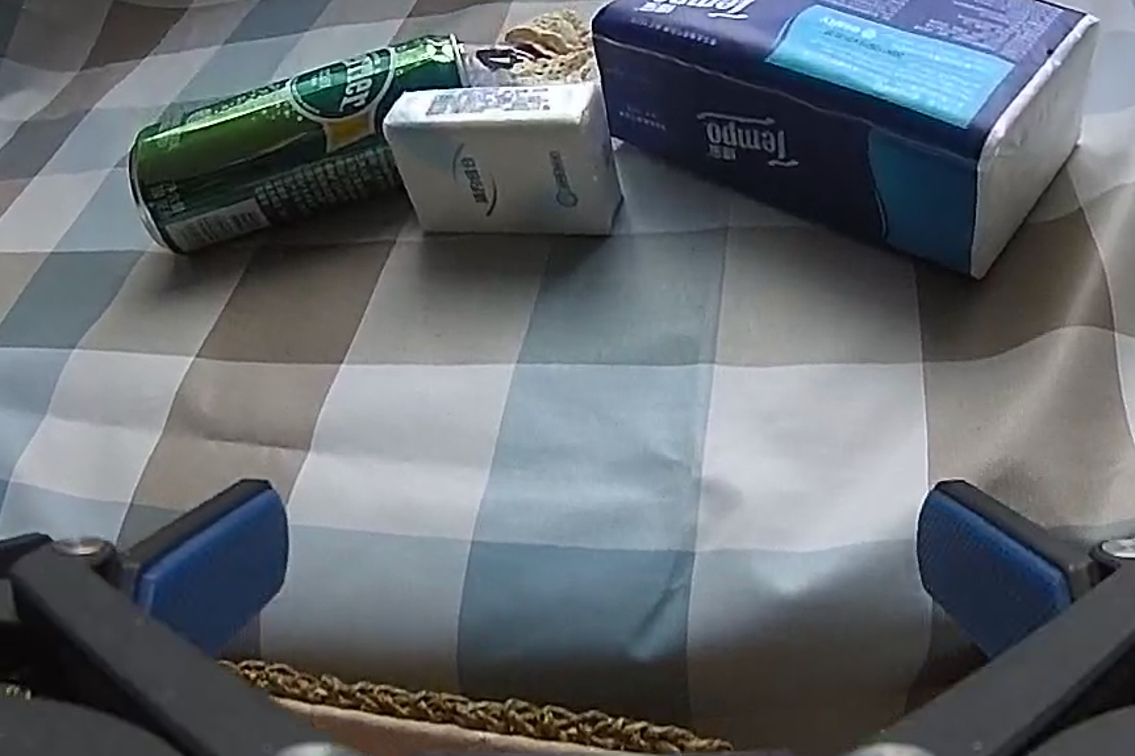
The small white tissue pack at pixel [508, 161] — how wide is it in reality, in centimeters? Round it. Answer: Maybe 5cm.
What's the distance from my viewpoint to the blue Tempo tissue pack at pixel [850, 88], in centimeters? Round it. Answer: It's roughly 29cm from the lens.
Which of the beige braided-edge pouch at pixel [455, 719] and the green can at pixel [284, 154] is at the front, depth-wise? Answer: Going with the beige braided-edge pouch.
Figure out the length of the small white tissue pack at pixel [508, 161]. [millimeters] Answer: About 76mm, I think.
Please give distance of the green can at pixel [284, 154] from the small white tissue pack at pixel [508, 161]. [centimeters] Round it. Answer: Best guess: 9cm.
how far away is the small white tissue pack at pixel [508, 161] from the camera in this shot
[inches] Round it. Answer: 13in.
